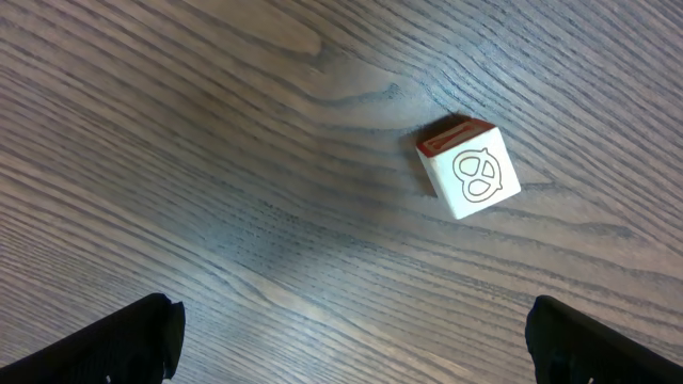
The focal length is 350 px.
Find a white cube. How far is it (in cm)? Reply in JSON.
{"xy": [465, 158], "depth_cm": 13.8}
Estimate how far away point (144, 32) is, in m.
0.153
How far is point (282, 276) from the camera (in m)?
0.190
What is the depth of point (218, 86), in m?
0.160
